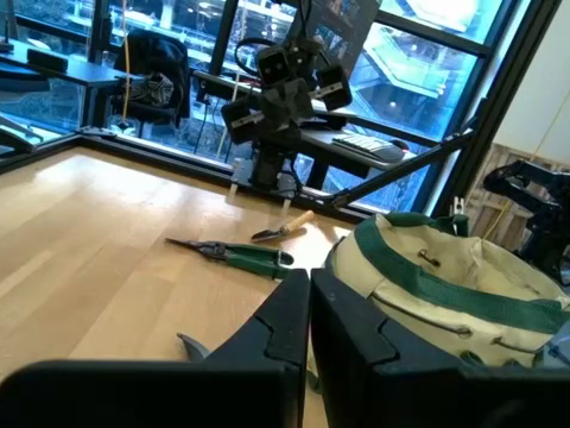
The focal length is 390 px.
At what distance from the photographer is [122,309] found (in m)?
0.349

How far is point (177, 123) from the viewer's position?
266.6 cm

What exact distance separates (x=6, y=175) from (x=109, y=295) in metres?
0.298

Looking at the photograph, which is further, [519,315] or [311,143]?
[311,143]

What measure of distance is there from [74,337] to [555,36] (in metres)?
2.368

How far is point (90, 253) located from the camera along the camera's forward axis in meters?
0.411

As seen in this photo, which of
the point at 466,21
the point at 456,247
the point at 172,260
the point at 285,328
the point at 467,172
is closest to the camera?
the point at 285,328

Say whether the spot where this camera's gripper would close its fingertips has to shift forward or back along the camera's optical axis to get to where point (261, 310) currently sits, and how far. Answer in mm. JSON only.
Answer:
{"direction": "back", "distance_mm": 33}

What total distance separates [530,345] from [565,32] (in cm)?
222.8

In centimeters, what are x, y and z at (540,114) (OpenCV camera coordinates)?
(132.5, -51.4, 203.2)

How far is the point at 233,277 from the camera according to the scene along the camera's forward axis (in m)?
0.457

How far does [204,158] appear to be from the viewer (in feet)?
2.728

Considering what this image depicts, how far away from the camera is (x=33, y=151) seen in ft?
1.919

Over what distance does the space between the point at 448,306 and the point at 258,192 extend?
1.705 ft

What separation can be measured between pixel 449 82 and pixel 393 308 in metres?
2.913

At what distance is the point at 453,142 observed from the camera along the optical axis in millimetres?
732

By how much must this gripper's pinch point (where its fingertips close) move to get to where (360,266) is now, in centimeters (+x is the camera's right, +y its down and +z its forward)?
(5.2, 2.0, 18.8)

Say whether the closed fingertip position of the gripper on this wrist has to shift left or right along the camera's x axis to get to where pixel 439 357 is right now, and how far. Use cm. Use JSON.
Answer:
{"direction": "right", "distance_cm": 1.9}

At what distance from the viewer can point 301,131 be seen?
723mm

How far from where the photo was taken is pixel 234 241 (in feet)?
1.782

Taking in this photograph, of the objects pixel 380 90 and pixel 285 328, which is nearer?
pixel 285 328

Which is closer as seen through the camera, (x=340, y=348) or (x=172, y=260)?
(x=340, y=348)

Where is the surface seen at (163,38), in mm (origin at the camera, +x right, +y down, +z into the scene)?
(-801, -1150, 2492)

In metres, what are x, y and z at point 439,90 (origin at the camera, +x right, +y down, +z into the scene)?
(1.109, -0.882, 2.799)

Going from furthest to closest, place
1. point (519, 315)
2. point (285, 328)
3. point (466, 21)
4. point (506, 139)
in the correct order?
point (466, 21), point (506, 139), point (519, 315), point (285, 328)

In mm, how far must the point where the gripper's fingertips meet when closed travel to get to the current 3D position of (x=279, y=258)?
405

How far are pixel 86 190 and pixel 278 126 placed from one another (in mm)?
295
